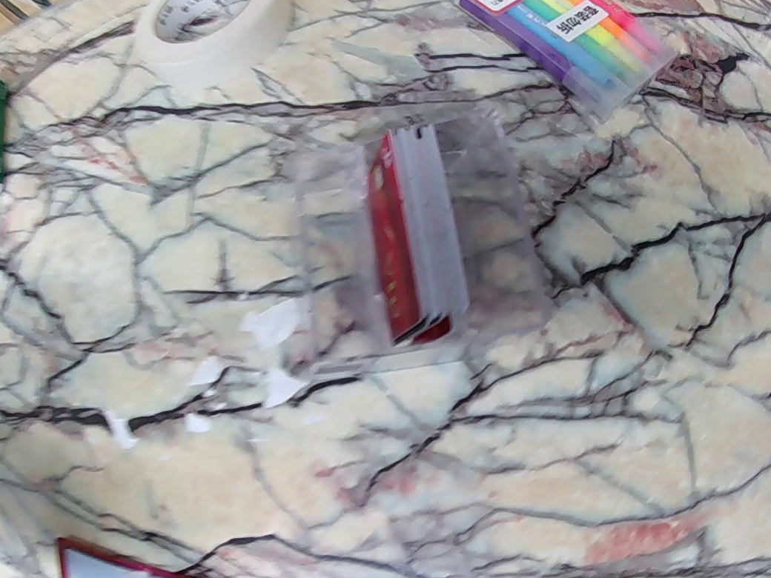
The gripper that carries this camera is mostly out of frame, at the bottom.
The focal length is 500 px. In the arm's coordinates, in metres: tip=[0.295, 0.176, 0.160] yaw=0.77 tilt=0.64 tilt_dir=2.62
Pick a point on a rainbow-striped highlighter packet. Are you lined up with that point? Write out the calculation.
Rainbow-striped highlighter packet: at (531, 0)
Spot straight below the gripper: (413, 459)
Gap right in the image ≈ 0.095 m
Gap up in the image ≈ 0.284 m
Image right, in the arm's axes = (cos(yaw), sin(yaw)) = (cos(0.77), sin(0.77)) = (0.718, 0.696)
Image up, in the arm's axes = (-sin(yaw), cos(yaw)) = (-0.696, 0.718)
Move = gap right * image right + gap up * image up = 0.095 * (0.718, 0.696) + 0.284 * (-0.696, 0.718) = (-0.129, 0.270) m
New position = tip + move = (0.295, 0.176) + (-0.129, 0.270) = (0.166, 0.446) m
Distance to move = sqrt((-0.129)^2 + 0.270^2) = 0.299 m
Lined up (within 0.02 m)? 0.299 >= 0.02, so no
